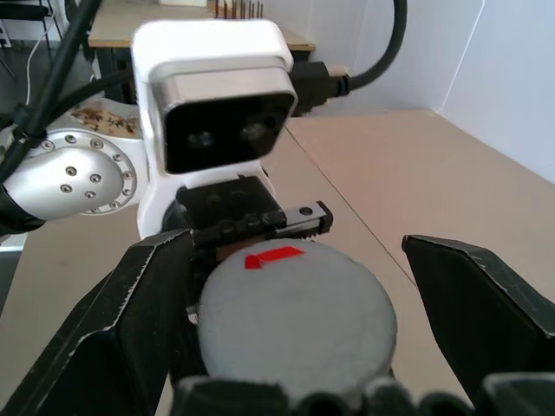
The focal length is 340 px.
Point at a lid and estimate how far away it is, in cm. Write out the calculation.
Location: (298, 322)
Edges: (202, 291), (395, 347)
Apparent size = sqrt((395 - 202)^2 + (347 - 291)^2) = 201 px
Actual size: about 5.0 cm
Distance = focal length * actual size / apparent size = 340 * 5.0 / 201 = 8.5 cm
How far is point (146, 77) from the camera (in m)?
0.094
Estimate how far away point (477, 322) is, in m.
0.070
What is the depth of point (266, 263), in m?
0.098
